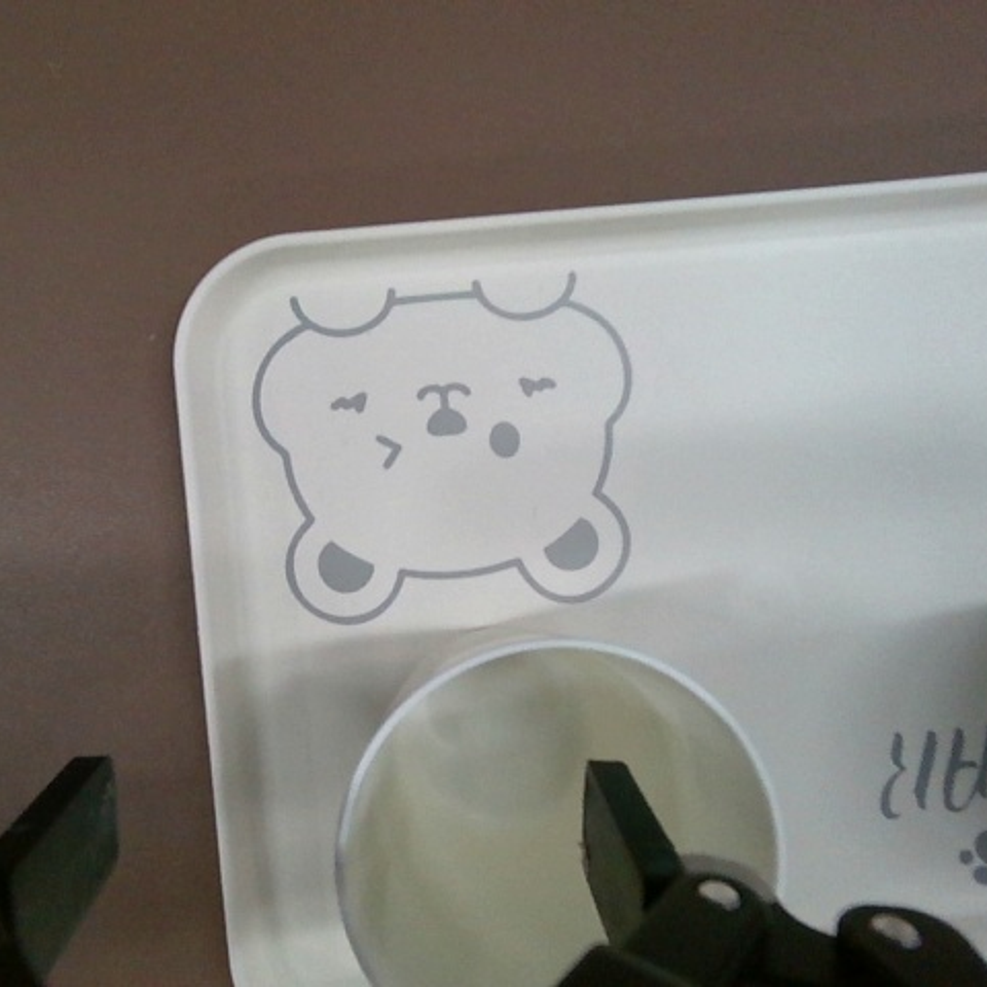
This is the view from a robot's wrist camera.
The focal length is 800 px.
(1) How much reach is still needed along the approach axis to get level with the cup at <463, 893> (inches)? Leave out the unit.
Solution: 1.5
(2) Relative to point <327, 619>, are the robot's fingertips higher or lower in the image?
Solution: lower
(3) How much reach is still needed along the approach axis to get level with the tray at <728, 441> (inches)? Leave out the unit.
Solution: 2.5
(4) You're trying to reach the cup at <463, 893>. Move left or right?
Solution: right
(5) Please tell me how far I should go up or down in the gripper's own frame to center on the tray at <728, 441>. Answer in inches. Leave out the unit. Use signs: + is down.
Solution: -2.9
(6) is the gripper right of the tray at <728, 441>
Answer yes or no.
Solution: no
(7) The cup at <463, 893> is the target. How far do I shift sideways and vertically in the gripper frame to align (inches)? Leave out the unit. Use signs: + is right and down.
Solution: [1.1, 1.7]
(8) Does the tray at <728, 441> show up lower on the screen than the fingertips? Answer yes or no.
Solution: no
